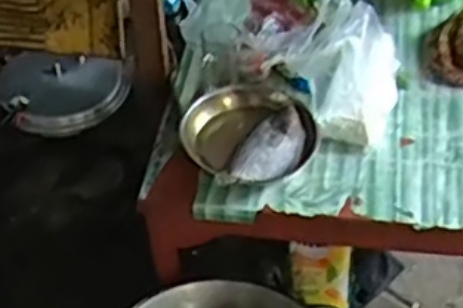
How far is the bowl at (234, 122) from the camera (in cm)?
147.6
